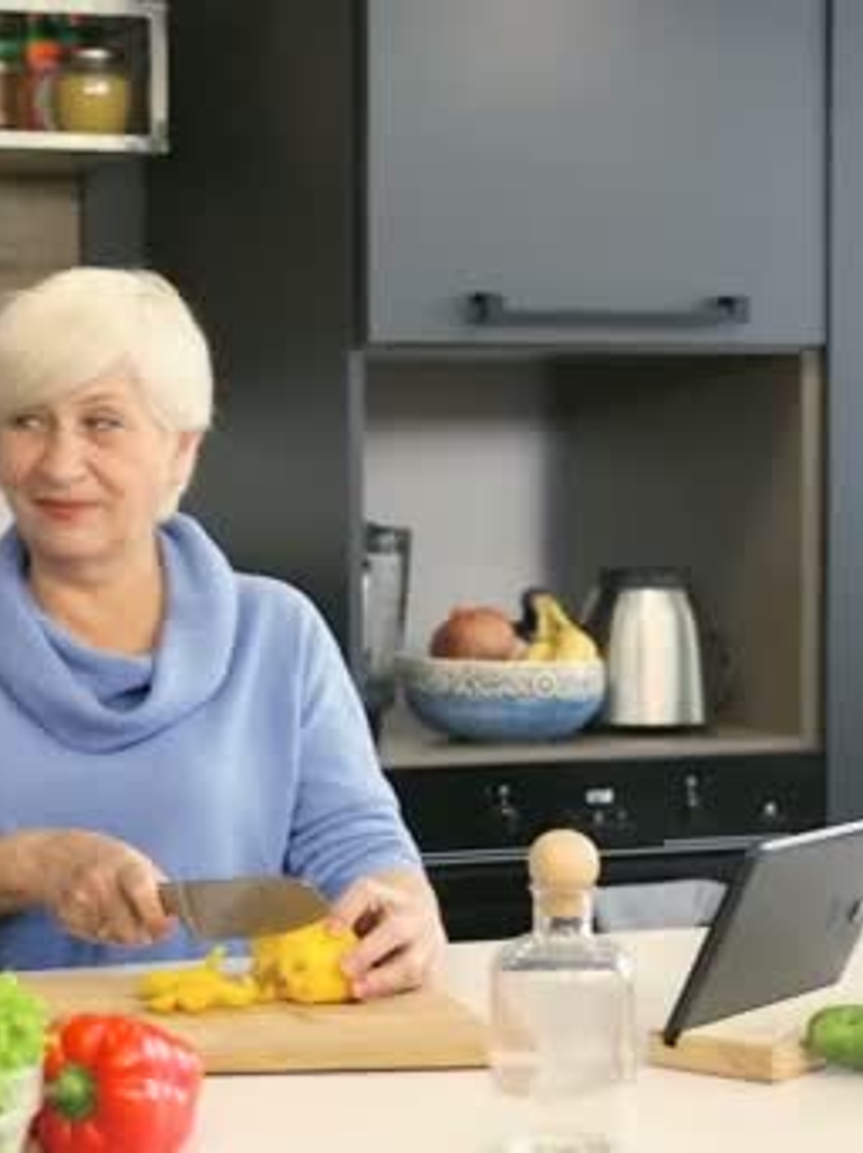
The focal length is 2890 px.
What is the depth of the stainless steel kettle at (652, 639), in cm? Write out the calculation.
Edges: (645, 568), (645, 730)
Actual size ≈ 20.5 cm
Size in the image = 730 − 568 = 162 px
Distance from the camera = focal length × actual size / size in the image = 2890 × 20.5 / 162 = 365.7 cm
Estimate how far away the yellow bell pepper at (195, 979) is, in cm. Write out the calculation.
Edges: (136, 992), (256, 978)
Actual size ≈ 8.5 cm
Size in the image = √((256 − 136)² + (992 − 978)²) = 121 px
Distance from the camera = focal length × actual size / size in the image = 2890 × 8.5 / 121 = 203.0 cm
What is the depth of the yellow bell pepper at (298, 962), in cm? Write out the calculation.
Edges: (253, 943), (355, 943)
Actual size ≈ 7.3 cm
Size in the image = 355 − 253 = 102 px
Distance from the camera = focal length × actual size / size in the image = 2890 × 7.3 / 102 = 206.8 cm
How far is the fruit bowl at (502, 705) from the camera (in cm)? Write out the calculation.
Edges: (402, 695), (605, 699)
Actual size ≈ 24.7 cm
Size in the image = √((605 − 402)² + (699 − 695)²) = 203 px
Distance from the camera = focal length × actual size / size in the image = 2890 × 24.7 / 203 = 351.6 cm
